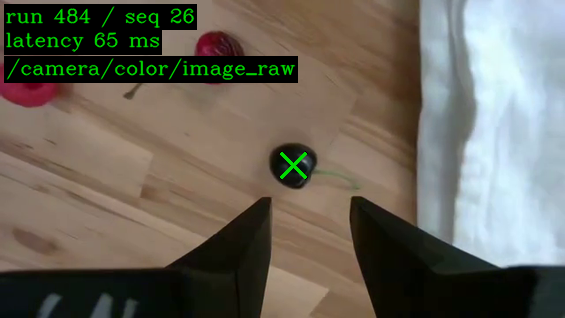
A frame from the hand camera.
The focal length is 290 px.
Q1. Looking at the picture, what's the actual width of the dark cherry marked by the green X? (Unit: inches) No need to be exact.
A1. 1

